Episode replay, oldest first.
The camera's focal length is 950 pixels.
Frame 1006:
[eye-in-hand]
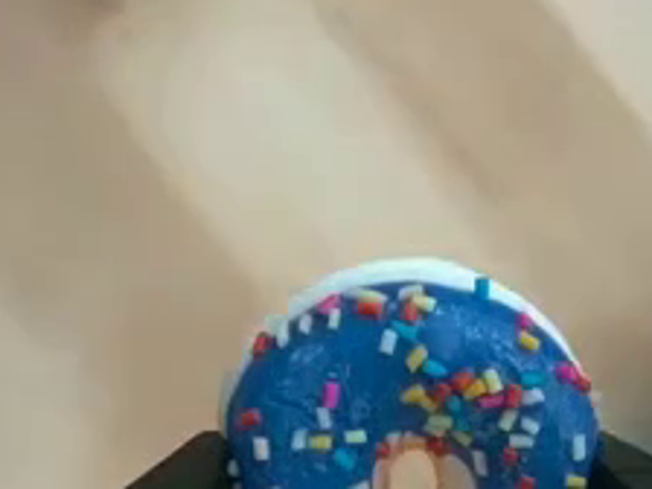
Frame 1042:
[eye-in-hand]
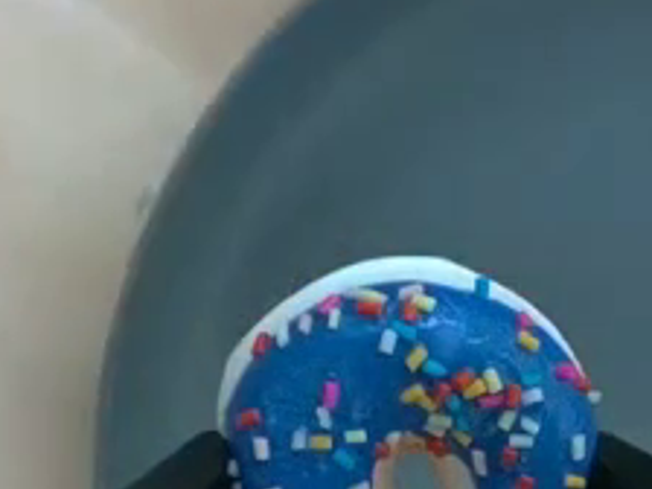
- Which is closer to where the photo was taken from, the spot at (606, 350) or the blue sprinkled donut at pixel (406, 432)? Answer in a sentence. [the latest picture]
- Measured from the camera, the closer of the spot at (606, 350) and the blue sprinkled donut at pixel (406, 432) is the blue sprinkled donut at pixel (406, 432).
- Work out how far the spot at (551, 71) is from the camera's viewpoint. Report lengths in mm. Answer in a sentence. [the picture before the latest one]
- The depth of the spot at (551, 71) is 206 millimetres.
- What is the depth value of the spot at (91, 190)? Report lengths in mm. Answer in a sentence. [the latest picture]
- The spot at (91, 190) appears at a camera distance of 156 millimetres.
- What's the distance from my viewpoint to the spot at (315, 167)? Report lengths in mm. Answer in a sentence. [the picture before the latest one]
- Measured from the camera, the spot at (315, 167) is 203 millimetres away.
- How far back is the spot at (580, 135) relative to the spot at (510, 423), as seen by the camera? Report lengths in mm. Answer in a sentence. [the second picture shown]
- Along the optical axis, the spot at (580, 135) is offset behind the spot at (510, 423) by 59 millimetres.
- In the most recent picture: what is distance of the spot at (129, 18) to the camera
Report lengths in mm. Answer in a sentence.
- The spot at (129, 18) appears at a camera distance of 155 millimetres.
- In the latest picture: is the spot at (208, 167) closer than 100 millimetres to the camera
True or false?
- false
